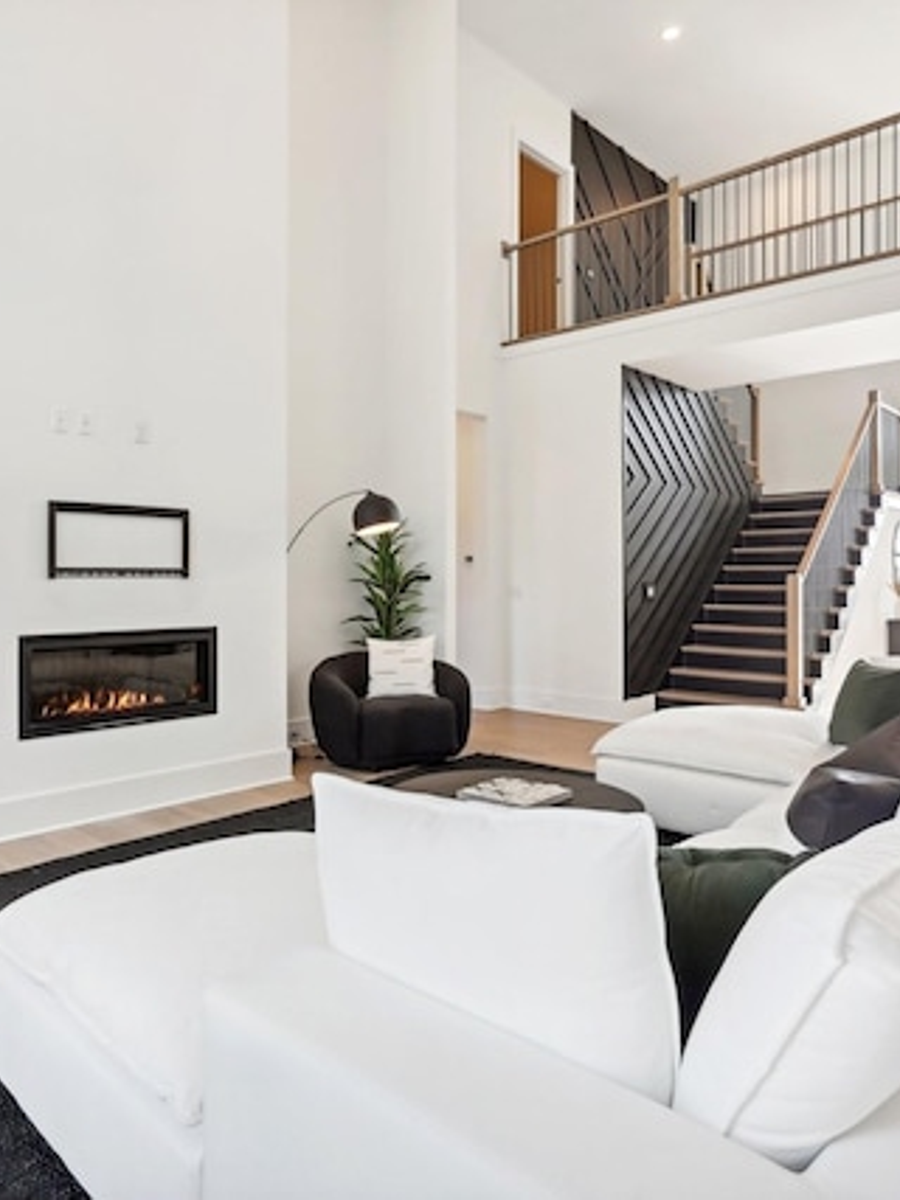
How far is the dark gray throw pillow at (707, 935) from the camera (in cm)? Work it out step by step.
Edge pixels: (809, 854), (684, 1037)
Actual size: about 29.1 cm
Size in the image = sqrt((809 - 684)^2 + (1037 - 854)^2) = 222 px
Focal length: about 850 px
Distance = focal length * actual size / size in the image = 850 * 29.1 / 222 = 111.4 cm
